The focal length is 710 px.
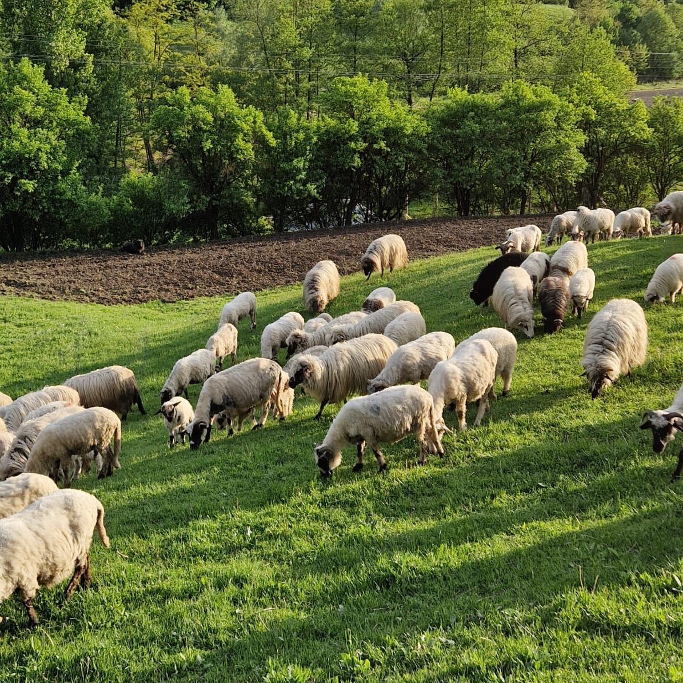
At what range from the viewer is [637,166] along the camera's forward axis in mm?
50051

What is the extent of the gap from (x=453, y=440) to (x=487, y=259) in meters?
15.0

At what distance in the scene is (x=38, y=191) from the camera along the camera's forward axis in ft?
116

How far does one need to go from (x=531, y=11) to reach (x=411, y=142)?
33134mm

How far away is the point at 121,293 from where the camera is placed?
2749 centimetres

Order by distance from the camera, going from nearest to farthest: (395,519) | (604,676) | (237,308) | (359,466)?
(604,676)
(395,519)
(359,466)
(237,308)

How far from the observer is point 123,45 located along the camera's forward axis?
47899 mm

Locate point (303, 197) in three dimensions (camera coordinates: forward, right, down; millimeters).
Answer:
(41443, -2281, -8523)

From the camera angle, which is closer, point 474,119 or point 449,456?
point 449,456

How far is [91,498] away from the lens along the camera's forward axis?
29.9 ft

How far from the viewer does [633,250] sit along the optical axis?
2222 cm

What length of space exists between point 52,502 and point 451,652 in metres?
4.98

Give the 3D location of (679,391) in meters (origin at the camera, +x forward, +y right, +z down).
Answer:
(11.38, 5.02, 0.69)

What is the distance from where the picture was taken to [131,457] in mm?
14207

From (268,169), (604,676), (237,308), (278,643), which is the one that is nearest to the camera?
(604,676)

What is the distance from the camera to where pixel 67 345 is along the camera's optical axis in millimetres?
21598

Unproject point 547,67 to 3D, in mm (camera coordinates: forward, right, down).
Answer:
(57754, 16637, -22305)

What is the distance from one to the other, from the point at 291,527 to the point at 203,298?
722 inches

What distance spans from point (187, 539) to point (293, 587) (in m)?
2.12

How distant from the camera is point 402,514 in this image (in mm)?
9919

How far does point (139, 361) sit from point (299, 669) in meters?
14.7

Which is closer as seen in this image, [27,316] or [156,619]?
[156,619]

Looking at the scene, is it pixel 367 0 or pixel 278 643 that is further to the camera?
pixel 367 0
